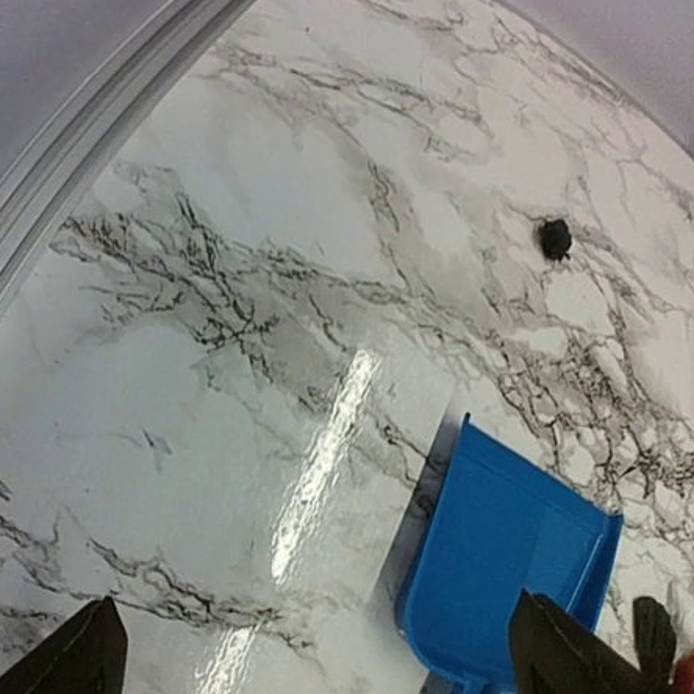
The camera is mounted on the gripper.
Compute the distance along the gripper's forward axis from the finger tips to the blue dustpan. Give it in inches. Something like 4.8 inches.
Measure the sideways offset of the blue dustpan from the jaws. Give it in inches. 3.8 inches to the right, more or less.
